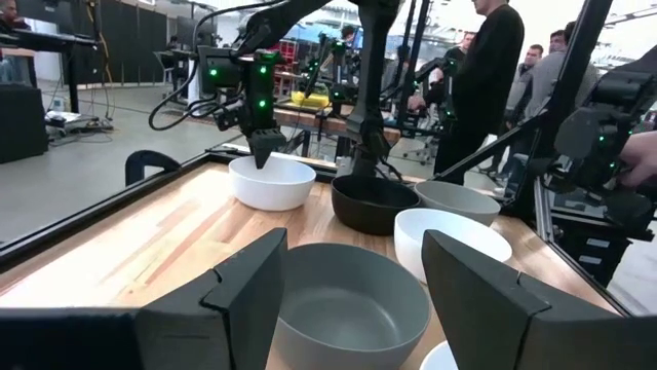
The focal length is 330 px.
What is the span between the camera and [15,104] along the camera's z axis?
2.604m

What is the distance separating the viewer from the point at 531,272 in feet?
1.692

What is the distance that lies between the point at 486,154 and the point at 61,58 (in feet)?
14.804

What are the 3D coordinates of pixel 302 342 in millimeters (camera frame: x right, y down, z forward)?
(-23, 123, 262)

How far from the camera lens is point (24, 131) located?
270.6 cm

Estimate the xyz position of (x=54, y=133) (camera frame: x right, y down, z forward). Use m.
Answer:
(-2.813, -0.552, 3.352)

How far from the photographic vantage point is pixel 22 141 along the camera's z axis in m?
2.699

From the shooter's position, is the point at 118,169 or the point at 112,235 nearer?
the point at 112,235

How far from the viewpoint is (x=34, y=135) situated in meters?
2.797

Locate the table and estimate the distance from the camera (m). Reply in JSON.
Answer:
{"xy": [154, 249], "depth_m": 0.414}

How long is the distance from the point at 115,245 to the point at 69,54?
4.101 metres

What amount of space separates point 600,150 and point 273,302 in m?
0.392

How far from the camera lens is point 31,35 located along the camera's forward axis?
3082 millimetres

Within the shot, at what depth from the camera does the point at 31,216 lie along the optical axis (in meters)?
1.975

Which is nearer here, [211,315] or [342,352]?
[211,315]

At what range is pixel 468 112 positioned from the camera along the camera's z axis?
146.5 cm

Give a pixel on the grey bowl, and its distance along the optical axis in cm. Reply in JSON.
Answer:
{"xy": [349, 307], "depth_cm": 38.1}

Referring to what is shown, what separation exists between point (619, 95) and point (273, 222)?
0.462 metres

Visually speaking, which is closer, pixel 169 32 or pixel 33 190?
pixel 33 190
